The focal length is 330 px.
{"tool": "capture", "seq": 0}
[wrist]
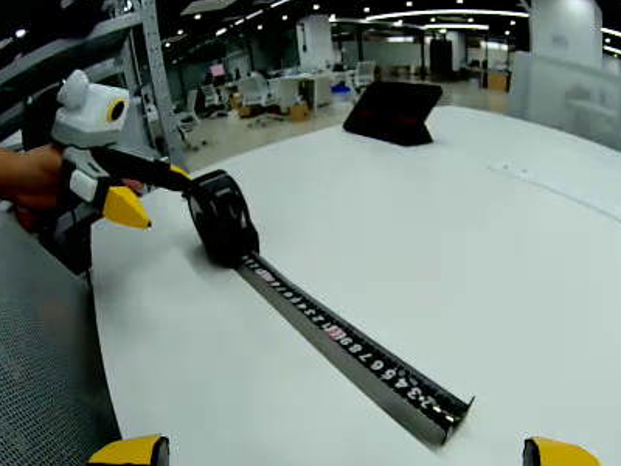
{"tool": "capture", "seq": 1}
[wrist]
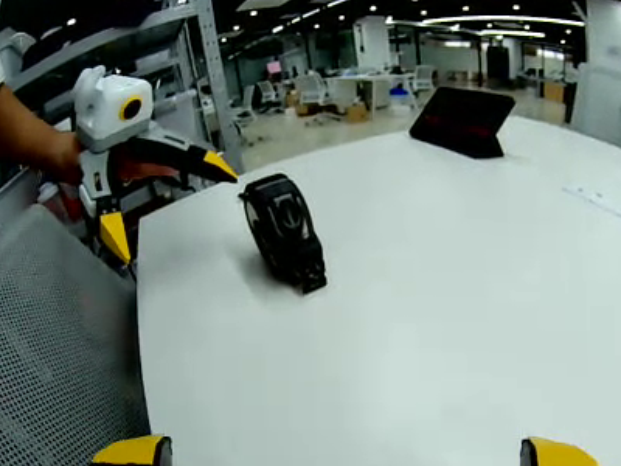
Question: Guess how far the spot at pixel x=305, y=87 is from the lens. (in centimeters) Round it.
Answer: 484

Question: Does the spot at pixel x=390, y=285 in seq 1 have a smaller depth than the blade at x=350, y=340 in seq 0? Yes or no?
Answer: No.

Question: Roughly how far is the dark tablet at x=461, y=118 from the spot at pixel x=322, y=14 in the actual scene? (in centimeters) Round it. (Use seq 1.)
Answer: 620

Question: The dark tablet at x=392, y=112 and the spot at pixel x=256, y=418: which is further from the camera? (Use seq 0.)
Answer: dark tablet at x=392, y=112

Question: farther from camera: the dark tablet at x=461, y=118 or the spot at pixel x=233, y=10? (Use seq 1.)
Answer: spot at pixel x=233, y=10

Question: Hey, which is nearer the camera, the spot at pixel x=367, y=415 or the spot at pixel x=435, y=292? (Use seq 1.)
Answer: spot at pixel x=367, y=415

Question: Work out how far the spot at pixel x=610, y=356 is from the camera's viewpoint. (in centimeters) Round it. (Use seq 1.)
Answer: 14

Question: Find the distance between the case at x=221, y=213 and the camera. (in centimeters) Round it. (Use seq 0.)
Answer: 30

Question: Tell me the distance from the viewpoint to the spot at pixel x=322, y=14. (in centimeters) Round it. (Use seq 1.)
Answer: 533

